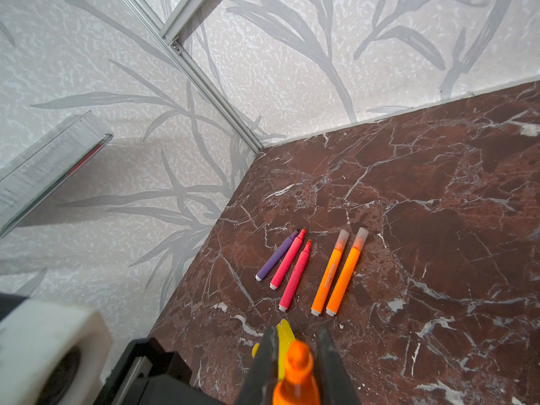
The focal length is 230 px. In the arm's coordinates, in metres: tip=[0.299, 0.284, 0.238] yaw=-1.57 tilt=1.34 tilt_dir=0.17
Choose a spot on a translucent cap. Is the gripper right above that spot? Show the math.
Translucent cap: at (361, 235)
Spot straight below the gripper: (290, 334)
Offset right in the picture: about -0.010 m (as if seen from straight overhead; perspective puts the point's pixel right of the landing spot)
Offset up in the picture: about 0.197 m
Picture right, in the arm's axes = (cos(yaw), sin(yaw)) = (cos(-1.57), sin(-1.57)) = (0.001, -1.000)
Picture up, in the arm's axes = (-sin(yaw), cos(yaw)) = (1.000, 0.001)
Move = offset right * picture right + offset up * picture up = -0.010 * (0.001, -1.000) + 0.197 * (1.000, 0.001) = (0.197, 0.010) m
Target = tip + move = (0.299, 0.284) + (0.197, 0.010) = (0.496, 0.294) m
Length of the move = sqrt(0.197^2 + 0.010^2) = 0.197 m
Lined up (within 0.02 m)? 0.197 >= 0.02, so no
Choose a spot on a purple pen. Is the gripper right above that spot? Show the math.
Purple pen: at (282, 249)
Spot straight below the gripper: (290, 334)
Offset right in the picture: about -0.164 m
Offset up in the picture: about 0.235 m
Picture right, in the arm's axes = (cos(yaw), sin(yaw)) = (cos(-1.57), sin(-1.57)) = (0.001, -1.000)
Picture up, in the arm's axes = (-sin(yaw), cos(yaw)) = (1.000, 0.001)
Move = offset right * picture right + offset up * picture up = -0.164 * (0.001, -1.000) + 0.235 * (1.000, 0.001) = (0.235, 0.164) m
Target = tip + move = (0.299, 0.284) + (0.235, 0.164) = (0.534, 0.448) m
Length of the move = sqrt(0.235^2 + 0.164^2) = 0.287 m
Lined up (within 0.02 m)? 0.287 >= 0.02, so no
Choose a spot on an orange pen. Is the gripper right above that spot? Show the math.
Orange pen: at (352, 258)
Spot straight below the gripper: (290, 334)
Offset right in the picture: about -0.032 m (as if seen from straight overhead; perspective puts the point's pixel right of the landing spot)
Offset up in the picture: about 0.166 m
Picture right, in the arm's axes = (cos(yaw), sin(yaw)) = (cos(-1.57), sin(-1.57)) = (0.001, -1.000)
Picture up, in the arm's axes = (-sin(yaw), cos(yaw)) = (1.000, 0.001)
Move = offset right * picture right + offset up * picture up = -0.032 * (0.001, -1.000) + 0.166 * (1.000, 0.001) = (0.166, 0.032) m
Target = tip + move = (0.299, 0.284) + (0.166, 0.032) = (0.465, 0.316) m
Length of the move = sqrt(0.166^2 + 0.032^2) = 0.169 m
Lined up (within 0.02 m)? 0.169 >= 0.02, so no
